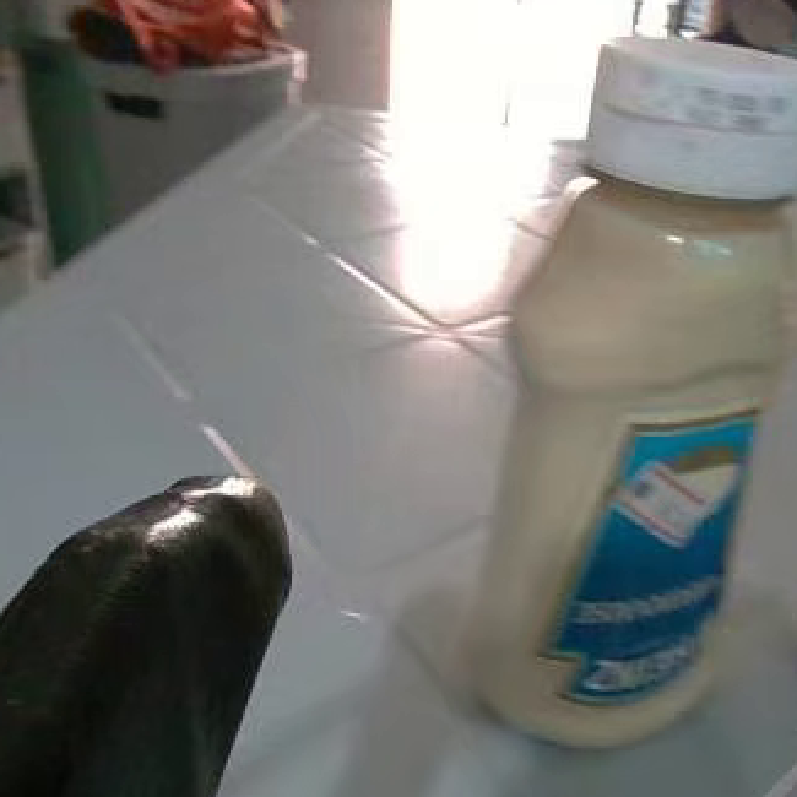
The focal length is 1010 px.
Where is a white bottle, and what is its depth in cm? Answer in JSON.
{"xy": [655, 322], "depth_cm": 16.5}
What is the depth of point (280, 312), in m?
0.418
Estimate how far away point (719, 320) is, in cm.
17.0
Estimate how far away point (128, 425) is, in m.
0.328
